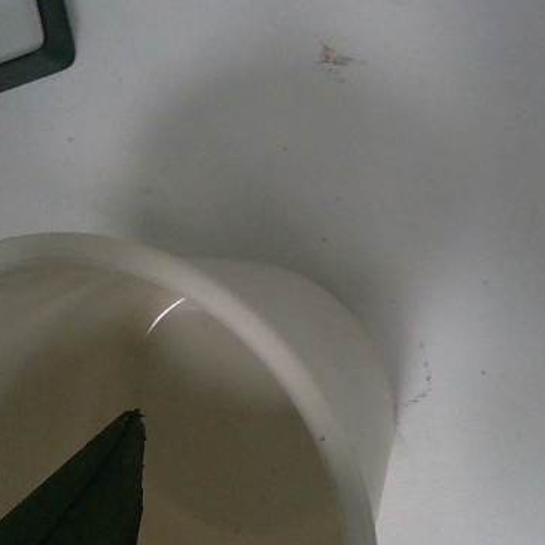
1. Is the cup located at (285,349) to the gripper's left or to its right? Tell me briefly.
Confirmed: left.
